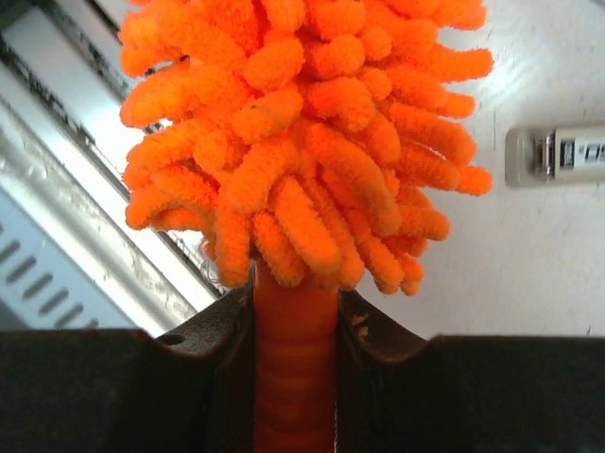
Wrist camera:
camera depth of the spot at [301, 53] - 3.0 inches
estimated depth of the spot at [256, 116] - 2.9 inches
the spot at [516, 193]/the spot at [157, 97] closer to camera - the spot at [157, 97]
